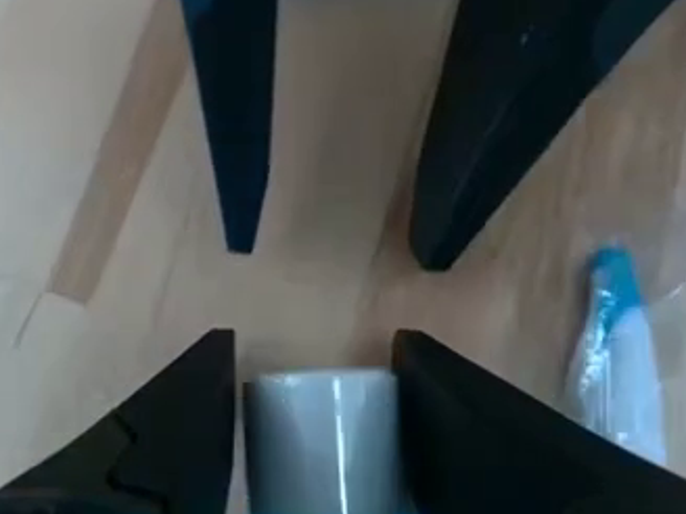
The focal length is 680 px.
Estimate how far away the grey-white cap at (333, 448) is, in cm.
9.1
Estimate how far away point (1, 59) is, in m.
0.132
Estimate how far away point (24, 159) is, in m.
0.125
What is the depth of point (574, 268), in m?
0.113
